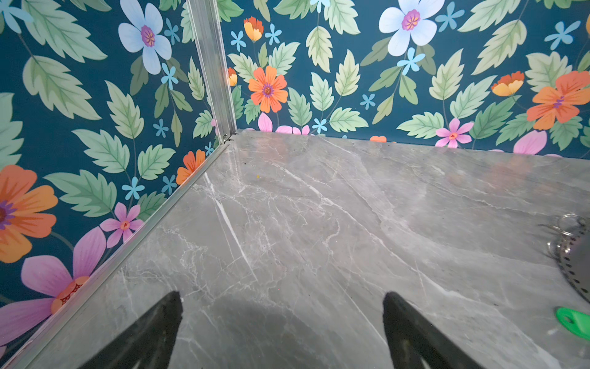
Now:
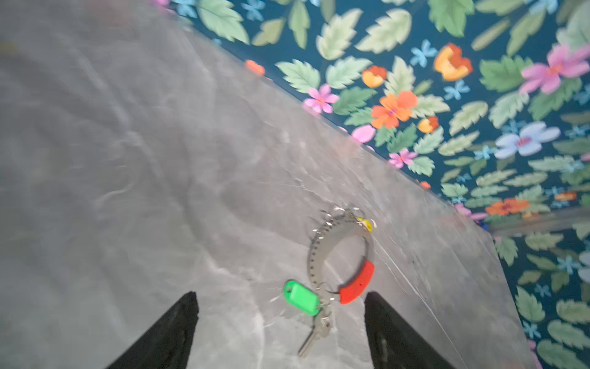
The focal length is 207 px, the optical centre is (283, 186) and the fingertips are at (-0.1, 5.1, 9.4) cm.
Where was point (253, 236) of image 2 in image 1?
[467, 258]
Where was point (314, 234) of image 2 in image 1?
[553, 250]
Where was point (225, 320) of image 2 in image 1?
[496, 352]
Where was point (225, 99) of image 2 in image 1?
[371, 162]
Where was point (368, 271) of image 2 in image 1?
out of view
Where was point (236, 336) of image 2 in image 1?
out of view
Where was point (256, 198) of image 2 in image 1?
[445, 224]
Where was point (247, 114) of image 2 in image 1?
[394, 165]
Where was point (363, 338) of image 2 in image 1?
out of view
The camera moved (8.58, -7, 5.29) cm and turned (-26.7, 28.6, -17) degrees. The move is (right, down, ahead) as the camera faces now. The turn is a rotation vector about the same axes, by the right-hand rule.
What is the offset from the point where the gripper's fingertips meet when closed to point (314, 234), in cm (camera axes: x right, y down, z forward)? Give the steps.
In image 1: (553, 250)
Lens distortion: small
With the camera's turn undone = (553, 250) rotated by (26.7, -28.6, 17) degrees = (361, 183)
Shift in y = 183 - 234 = -51 px
Pixels from centre = 183 - 186 = -3 px
Depth = (focal length * move down - pixels from centre * move ahead) / shift = (207 * (-7) - (-3) * 5.29) / (-51) = (-1449 - (-15.87)) / (-51) = -1433.13 / (-51) = 28.1 cm
Right of the camera ≈ 4.3 cm
Down from the camera ≈ 6.1 cm
Offset = (right, down, depth) - fingertips = (4.3, 6.1, 28.1) - (-0.1, 5.1, 9.4) = (4.4, 1.0, 18.7) cm
Between the fingers? no
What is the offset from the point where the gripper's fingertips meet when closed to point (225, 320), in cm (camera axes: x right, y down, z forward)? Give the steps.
In image 1: (496, 352)
Lens distortion: small
With the camera's turn undone = (496, 352) rotated by (26.7, -28.6, 17) degrees = (305, 232)
Shift in y = 232 - 320 = -88 px
Pixels from centre = 232 - 186 = 46 px
Depth = (focal length * move down - pixels from centre * move ahead) / shift = (207 * (-7) - 46 * 5.29) / (-88) = (-1449 - 243.34) / (-88) = -1692.34 / (-88) = 19.2 cm
Right of the camera ≈ -5.4 cm
Down from the camera ≈ 11.6 cm
Offset = (right, down, depth) - fingertips = (-5.4, 11.6, 19.2) - (-0.1, 5.1, 9.4) = (-5.3, 6.5, 9.8) cm
Between the fingers? no
